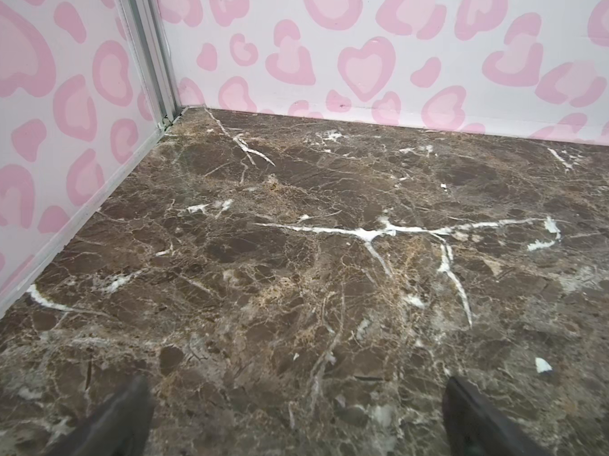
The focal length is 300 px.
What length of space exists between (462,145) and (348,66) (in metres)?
0.175

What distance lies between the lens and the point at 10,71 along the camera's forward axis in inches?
9.99

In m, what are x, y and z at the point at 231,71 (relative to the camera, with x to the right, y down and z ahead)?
(-0.106, -0.211, 0.428)

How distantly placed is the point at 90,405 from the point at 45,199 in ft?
0.731

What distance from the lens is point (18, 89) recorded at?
261mm

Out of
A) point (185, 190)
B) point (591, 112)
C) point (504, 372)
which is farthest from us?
point (591, 112)

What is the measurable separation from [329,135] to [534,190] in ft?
0.753

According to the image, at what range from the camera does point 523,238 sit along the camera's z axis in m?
0.276

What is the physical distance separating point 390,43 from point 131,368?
415mm

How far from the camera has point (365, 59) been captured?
15.49 inches

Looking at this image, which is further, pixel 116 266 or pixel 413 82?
pixel 413 82

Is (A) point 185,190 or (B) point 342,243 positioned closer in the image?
(B) point 342,243

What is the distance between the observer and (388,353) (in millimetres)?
202

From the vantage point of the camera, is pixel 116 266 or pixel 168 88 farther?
pixel 168 88

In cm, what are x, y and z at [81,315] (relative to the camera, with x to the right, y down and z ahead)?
(-15.8, 5.8, 21.0)

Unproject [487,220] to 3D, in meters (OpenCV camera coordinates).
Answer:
(0.171, -0.007, 0.291)

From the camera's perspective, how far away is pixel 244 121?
40.5 centimetres

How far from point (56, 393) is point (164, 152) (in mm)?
247

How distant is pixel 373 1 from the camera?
353 millimetres

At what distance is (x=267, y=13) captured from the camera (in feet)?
1.229

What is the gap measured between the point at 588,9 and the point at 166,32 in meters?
0.502

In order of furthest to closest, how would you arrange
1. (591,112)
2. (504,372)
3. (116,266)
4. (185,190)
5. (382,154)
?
(591,112) > (382,154) > (185,190) > (116,266) > (504,372)

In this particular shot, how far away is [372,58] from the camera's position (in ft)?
1.288
